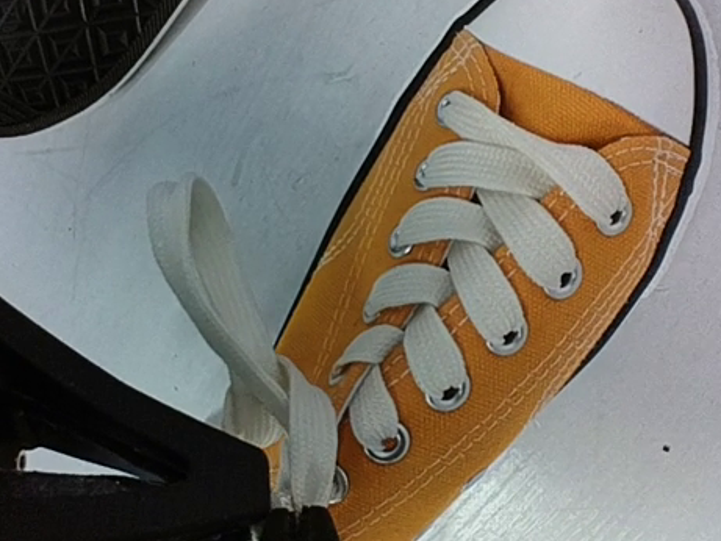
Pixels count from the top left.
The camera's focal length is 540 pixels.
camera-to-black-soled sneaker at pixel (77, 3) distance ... 185 millimetres
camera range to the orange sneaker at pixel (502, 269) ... 107 millimetres
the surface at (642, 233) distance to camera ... 107 millimetres
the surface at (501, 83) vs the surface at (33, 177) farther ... the surface at (33, 177)
